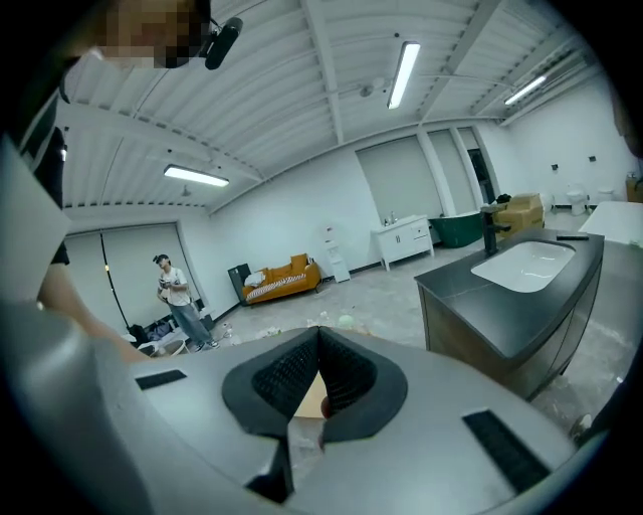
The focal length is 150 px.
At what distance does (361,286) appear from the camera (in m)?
2.59

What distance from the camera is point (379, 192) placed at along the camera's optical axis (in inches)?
120.82

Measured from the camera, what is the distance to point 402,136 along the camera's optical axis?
104.18 inches

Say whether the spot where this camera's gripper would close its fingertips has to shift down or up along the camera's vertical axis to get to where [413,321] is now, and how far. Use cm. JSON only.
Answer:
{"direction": "down", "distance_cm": 60.2}

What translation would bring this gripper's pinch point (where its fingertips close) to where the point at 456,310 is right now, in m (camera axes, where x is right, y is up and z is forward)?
(0.378, -0.100, 0.213)

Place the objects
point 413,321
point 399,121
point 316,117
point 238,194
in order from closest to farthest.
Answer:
1. point 413,321
2. point 316,117
3. point 399,121
4. point 238,194

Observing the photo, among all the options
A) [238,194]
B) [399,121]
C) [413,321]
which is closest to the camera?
[413,321]

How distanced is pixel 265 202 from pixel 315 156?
62.45 inches

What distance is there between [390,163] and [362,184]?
2.833ft

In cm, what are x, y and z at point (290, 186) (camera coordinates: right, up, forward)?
(-68.2, 154.2, 326.4)

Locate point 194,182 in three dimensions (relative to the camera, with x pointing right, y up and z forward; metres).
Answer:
(-2.542, 1.443, 2.368)

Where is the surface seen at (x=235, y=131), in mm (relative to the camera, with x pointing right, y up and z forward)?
(-1240, 1791, 1680)

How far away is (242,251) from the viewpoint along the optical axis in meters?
3.84

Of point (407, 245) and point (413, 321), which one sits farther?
point (407, 245)

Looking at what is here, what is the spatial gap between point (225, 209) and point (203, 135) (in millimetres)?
2502

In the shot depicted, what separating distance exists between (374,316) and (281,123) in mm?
3010

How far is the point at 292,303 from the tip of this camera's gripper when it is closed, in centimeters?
299.3

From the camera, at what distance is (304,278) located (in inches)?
117.52

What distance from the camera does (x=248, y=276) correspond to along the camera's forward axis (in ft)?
12.64

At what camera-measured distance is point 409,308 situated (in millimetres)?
1493

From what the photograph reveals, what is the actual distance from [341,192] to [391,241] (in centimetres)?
145.8

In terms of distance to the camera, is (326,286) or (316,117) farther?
(326,286)

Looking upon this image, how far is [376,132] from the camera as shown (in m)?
2.55

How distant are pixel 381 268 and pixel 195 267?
13.923 feet

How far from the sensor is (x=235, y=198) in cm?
358.2

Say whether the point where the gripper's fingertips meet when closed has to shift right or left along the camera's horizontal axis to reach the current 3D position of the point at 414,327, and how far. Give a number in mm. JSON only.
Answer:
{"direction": "right", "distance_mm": 876}

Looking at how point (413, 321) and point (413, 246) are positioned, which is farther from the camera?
point (413, 246)
